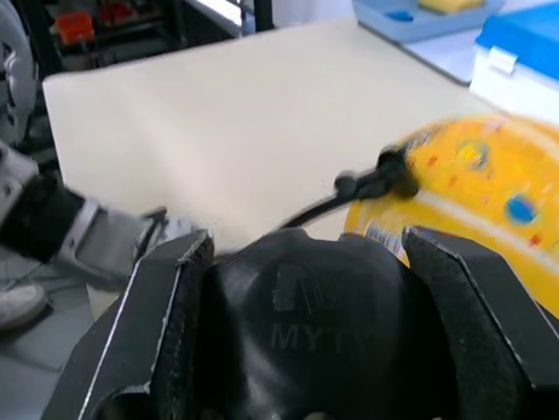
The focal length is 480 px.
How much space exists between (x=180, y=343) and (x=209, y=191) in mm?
442

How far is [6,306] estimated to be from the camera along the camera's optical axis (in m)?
1.166

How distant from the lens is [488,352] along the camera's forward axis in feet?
0.213

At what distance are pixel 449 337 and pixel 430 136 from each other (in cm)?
22.8

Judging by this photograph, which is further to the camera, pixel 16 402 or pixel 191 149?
pixel 191 149

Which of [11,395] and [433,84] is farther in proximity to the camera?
[433,84]

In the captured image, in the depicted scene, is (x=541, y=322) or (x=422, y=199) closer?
(x=541, y=322)

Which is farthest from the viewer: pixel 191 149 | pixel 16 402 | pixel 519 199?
pixel 191 149

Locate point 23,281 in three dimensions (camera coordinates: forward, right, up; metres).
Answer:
(1.264, -0.699, -0.195)

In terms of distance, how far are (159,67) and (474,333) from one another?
30.03 inches

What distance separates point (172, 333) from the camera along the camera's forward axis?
0.066m

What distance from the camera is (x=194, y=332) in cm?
7.8

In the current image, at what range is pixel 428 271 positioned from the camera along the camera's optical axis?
86 mm

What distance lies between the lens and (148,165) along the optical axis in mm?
548

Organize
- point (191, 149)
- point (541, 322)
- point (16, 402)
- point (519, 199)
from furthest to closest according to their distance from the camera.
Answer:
point (191, 149)
point (16, 402)
point (519, 199)
point (541, 322)

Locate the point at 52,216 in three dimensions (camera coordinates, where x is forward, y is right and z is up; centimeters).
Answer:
(31.7, -15.5, -0.4)

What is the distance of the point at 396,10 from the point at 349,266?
34.82 inches

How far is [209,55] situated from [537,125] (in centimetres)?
60.9

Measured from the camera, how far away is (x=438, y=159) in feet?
0.876

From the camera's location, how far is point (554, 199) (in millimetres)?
241

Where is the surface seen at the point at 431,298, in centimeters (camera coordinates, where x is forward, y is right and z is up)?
(8.3, 2.7, -1.5)

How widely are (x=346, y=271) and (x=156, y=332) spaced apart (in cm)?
3.4

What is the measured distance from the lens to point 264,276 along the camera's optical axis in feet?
0.264
